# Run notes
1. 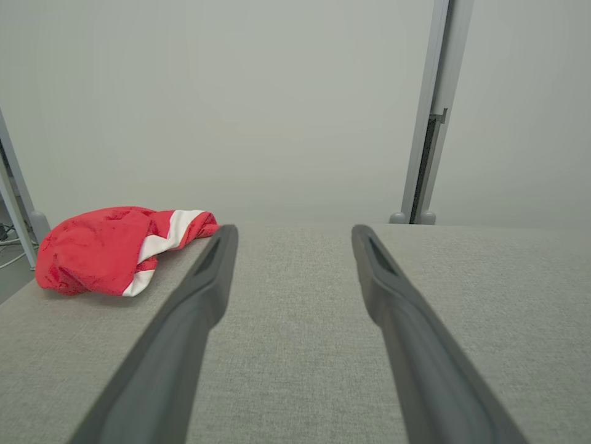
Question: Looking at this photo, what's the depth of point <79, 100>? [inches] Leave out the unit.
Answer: 26.8

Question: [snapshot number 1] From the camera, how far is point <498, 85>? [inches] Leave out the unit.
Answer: 25.6

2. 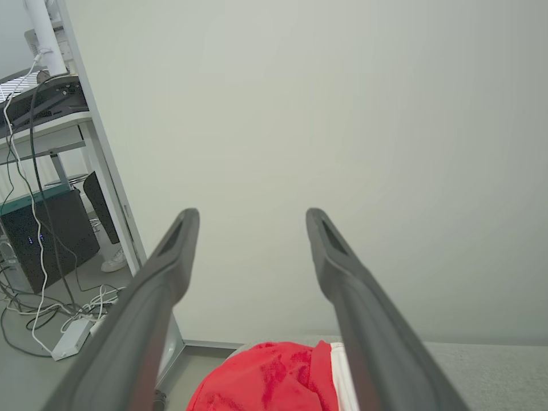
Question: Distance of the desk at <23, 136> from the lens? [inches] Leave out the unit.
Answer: 34.3

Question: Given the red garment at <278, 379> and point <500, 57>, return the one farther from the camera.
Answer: point <500, 57>

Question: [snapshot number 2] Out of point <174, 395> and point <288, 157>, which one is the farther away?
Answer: point <174, 395>

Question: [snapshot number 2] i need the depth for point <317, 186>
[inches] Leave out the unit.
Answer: 22.5

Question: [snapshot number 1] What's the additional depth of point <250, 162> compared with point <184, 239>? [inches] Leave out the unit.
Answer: 13.8

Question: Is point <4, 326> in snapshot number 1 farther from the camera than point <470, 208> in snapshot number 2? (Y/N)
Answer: N

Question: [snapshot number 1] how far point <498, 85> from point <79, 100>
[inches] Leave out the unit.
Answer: 37.3

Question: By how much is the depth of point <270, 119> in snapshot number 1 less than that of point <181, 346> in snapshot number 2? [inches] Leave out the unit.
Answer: 5.3

